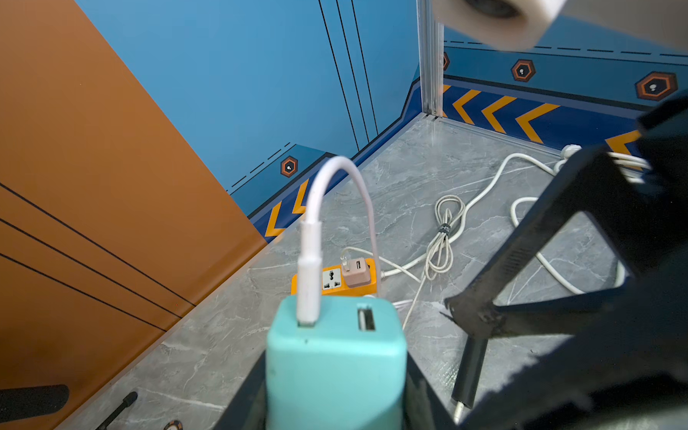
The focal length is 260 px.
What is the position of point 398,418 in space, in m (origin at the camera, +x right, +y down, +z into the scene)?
(0.015, 0.052, 0.071)

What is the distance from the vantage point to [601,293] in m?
0.108

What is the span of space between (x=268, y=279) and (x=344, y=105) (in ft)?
1.311

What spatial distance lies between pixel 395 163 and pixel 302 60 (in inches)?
11.84

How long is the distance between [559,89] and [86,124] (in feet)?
2.652

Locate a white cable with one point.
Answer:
(315,211)

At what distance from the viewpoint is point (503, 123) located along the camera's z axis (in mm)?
656

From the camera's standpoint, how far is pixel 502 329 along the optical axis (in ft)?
0.365

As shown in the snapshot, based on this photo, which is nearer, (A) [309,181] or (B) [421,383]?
(B) [421,383]

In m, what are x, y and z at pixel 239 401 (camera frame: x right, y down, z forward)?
(-0.028, 0.047, 0.068)

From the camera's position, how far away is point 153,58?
35.0 cm

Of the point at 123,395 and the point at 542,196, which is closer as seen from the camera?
the point at 542,196

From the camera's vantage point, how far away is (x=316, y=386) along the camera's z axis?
0.224ft

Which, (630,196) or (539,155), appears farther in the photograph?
(539,155)

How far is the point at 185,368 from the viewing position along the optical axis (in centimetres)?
46.1

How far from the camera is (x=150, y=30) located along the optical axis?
1.105 feet

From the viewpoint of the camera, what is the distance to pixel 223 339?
0.476 metres

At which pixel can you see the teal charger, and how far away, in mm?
[333,359], 68 mm

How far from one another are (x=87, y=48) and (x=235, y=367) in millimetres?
475
